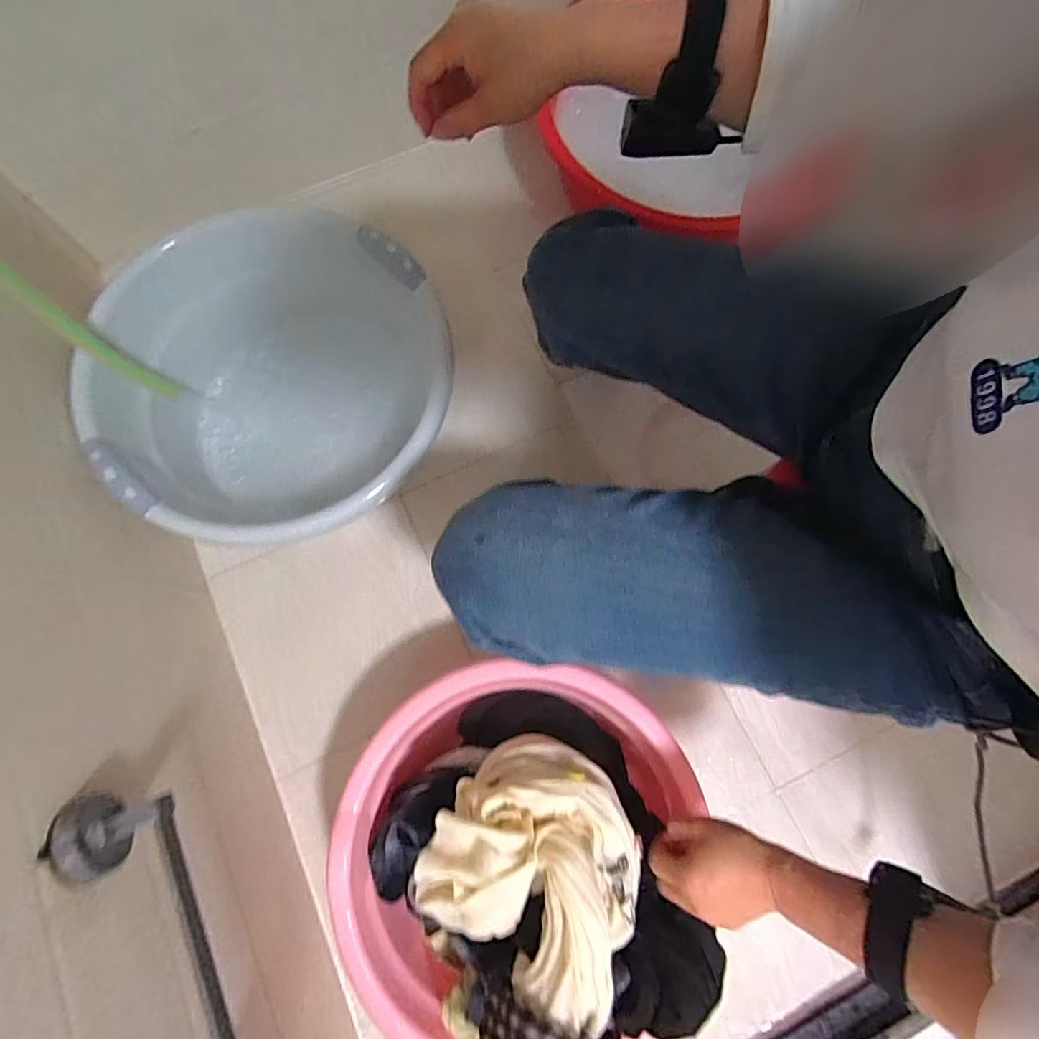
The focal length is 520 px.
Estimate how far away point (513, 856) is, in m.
0.438
